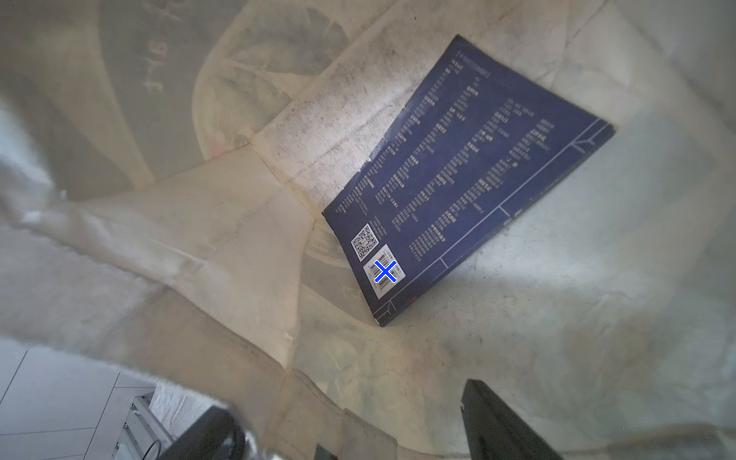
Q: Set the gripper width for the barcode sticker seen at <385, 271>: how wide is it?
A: 2.7 cm.
